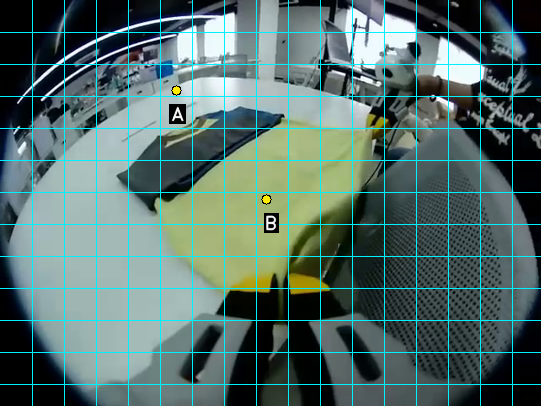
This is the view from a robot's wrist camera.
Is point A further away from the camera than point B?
yep
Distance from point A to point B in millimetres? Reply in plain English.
Looks like 1001 mm.
